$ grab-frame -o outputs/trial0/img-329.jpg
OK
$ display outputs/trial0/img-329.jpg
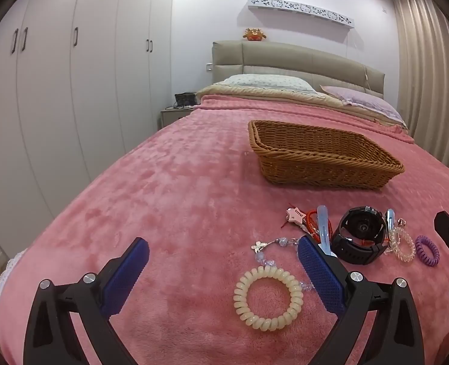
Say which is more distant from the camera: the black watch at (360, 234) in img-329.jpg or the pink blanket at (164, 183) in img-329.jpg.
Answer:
the pink blanket
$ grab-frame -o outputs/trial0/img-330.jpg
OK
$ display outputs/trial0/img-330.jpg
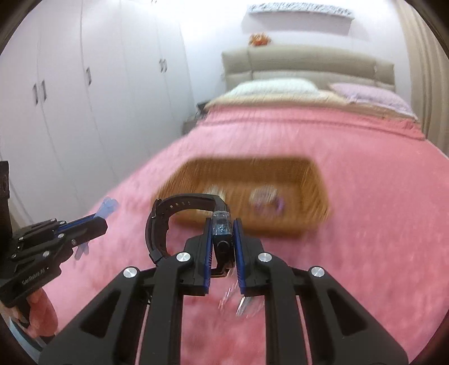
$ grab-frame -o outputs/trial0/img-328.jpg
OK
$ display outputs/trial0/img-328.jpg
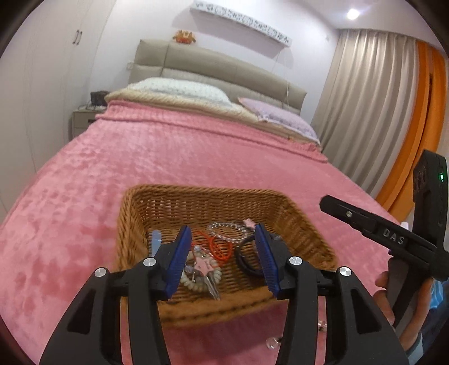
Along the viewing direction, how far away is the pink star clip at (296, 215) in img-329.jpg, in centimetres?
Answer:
19.7 cm
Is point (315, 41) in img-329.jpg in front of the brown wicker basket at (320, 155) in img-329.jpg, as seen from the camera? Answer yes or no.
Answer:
no
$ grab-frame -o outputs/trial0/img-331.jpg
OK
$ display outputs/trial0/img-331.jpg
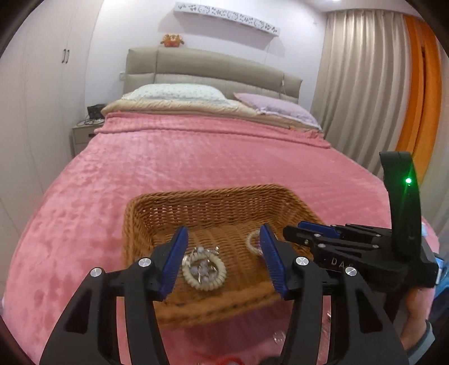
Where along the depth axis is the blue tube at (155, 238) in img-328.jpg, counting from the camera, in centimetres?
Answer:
19.8 cm
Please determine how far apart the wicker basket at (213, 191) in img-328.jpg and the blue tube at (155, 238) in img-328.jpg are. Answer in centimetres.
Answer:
11.6 cm
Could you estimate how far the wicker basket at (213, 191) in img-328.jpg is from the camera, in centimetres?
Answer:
27.1 cm
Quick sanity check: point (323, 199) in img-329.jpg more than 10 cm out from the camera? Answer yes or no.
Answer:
yes
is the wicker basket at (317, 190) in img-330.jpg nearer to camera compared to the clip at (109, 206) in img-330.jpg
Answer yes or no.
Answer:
no
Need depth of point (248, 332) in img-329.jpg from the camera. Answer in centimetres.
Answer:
9.9 cm
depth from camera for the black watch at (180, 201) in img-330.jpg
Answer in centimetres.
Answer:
13.7 cm
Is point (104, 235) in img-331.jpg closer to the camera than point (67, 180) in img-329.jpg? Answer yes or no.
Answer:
yes
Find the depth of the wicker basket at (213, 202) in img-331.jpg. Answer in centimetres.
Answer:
27.9 cm
